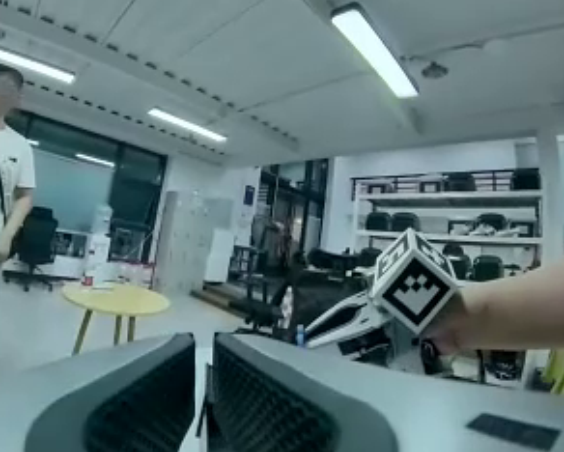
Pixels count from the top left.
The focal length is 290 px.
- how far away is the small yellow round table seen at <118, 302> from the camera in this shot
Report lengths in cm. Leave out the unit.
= 135.1
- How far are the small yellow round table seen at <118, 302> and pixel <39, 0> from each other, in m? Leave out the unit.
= 2.679
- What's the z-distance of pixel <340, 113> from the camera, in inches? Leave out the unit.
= 144.1
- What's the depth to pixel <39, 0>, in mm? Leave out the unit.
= 1505
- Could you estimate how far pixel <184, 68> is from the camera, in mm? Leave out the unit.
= 2789
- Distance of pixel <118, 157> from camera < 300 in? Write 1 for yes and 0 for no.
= 1
